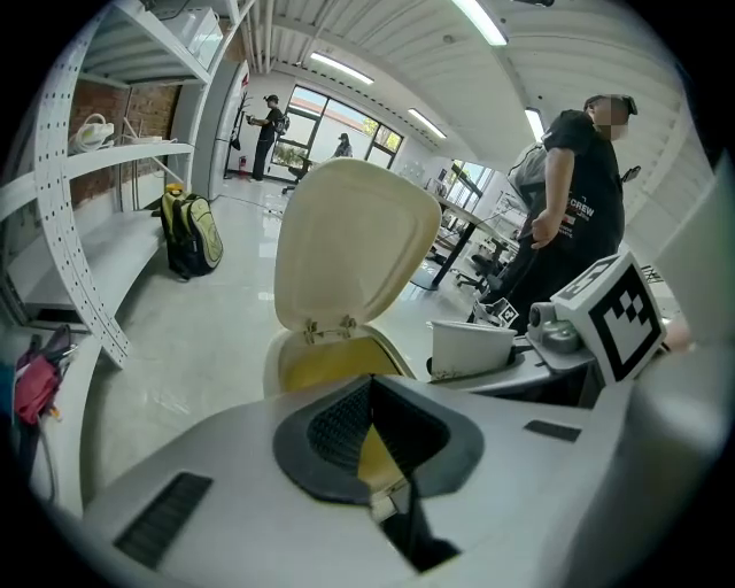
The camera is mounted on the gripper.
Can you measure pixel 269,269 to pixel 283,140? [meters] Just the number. 4.536
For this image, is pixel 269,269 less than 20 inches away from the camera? no
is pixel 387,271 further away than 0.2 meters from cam yes
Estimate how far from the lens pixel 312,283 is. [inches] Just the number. 7.7
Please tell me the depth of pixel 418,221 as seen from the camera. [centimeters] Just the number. 19.0
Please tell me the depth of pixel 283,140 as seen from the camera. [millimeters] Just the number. 3211
